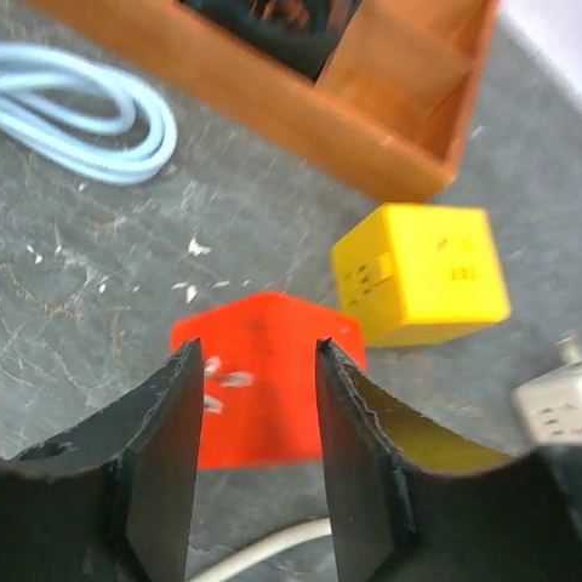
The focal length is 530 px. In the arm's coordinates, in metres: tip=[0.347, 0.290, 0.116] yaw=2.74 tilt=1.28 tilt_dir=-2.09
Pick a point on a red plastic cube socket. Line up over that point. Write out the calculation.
Red plastic cube socket: pixel (258, 334)
Spot straight below the gripper: (179, 406)
Offset right in the image ≈ 0.015 m
Offset up in the image ≈ 0.018 m
Image right, in the arm's axes = (cos(yaw), sin(yaw)) = (cos(2.74), sin(2.74)) = (-0.920, 0.391)
Image up, in the arm's axes = (-sin(yaw), cos(yaw)) = (-0.391, -0.920)
Move = offset right · image right + offset up · image up = 0.015 · (-0.920, 0.391) + 0.018 · (-0.391, -0.920) = (-0.021, -0.011) m
Target = tip + move = (0.347, 0.290) + (-0.021, -0.011) = (0.326, 0.279) m
Length of the move = √((-0.021)² + (-0.011)²) = 0.024 m
Lined up before moving (within 0.02 m)? 0.024 ≥ 0.02, so no
